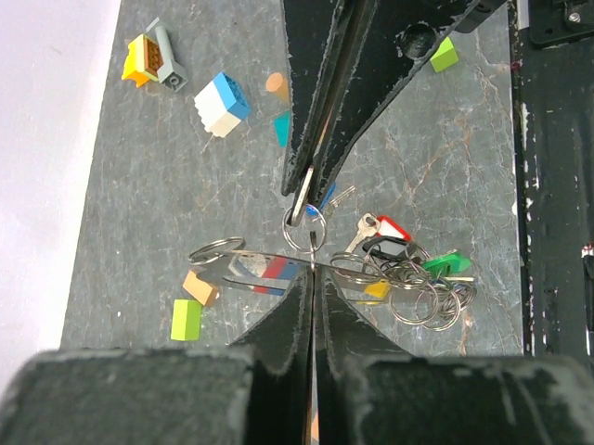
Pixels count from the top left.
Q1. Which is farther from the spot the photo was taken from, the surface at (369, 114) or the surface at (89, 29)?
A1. The surface at (89, 29) is the more distant one.

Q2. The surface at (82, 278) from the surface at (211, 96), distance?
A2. Looks like 39.0 cm.

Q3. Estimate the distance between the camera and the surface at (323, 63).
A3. Looks like 10.4 cm.

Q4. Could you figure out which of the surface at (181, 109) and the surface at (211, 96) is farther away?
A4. The surface at (181, 109) is farther.

